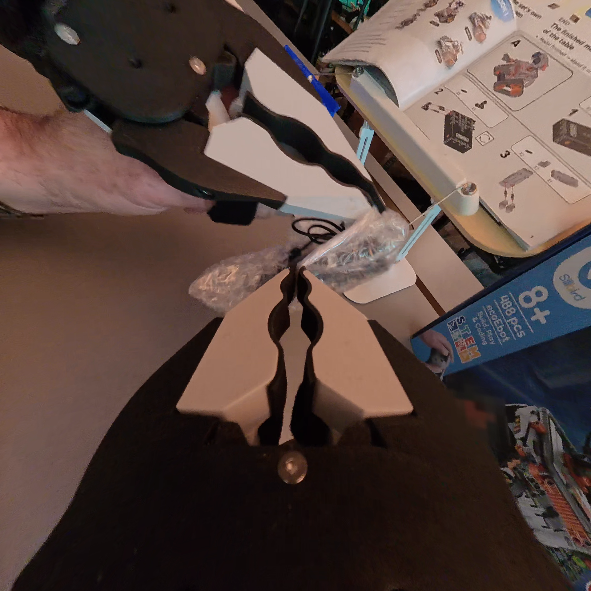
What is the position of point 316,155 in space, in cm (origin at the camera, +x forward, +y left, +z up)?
(13.4, -1.2, 7.5)

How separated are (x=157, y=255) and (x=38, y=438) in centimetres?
17.8

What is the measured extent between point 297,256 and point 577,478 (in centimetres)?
24.4

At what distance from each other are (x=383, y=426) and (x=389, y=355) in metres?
0.025

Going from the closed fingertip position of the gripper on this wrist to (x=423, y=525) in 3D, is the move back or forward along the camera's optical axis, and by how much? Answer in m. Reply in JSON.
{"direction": "back", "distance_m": 0.110}

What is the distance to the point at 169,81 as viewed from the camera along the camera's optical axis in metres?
0.098

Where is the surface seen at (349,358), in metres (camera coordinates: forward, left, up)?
(0.079, -0.017, -0.020)

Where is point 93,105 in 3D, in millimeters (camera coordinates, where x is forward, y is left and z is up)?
(99, 81, 76)

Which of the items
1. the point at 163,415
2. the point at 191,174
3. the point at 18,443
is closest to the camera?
the point at 163,415

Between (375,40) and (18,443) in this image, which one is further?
(375,40)

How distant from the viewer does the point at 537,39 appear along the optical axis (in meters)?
0.233

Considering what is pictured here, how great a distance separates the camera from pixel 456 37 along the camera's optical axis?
24.0 cm

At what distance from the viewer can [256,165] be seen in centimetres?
11.4

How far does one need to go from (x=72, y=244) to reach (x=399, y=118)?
1.156 feet

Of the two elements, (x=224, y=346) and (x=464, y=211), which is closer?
(x=224, y=346)

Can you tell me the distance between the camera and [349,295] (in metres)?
0.345

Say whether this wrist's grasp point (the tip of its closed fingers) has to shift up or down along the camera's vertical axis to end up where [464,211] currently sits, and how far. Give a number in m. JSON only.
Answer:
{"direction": "up", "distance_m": 0.063}

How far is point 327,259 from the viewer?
5.59 inches

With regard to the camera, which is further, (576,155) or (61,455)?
(576,155)

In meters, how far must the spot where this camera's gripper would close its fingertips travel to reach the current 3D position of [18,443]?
0.221

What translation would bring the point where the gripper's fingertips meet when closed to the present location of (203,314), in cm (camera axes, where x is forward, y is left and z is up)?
(10.7, 9.7, -3.5)

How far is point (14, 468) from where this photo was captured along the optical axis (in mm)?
161

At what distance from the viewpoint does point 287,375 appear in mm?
259

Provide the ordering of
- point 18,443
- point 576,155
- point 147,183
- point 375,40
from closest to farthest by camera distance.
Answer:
1. point 147,183
2. point 18,443
3. point 576,155
4. point 375,40

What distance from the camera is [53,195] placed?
14.8 centimetres

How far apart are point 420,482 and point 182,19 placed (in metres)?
0.173

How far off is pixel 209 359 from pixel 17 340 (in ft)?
0.741
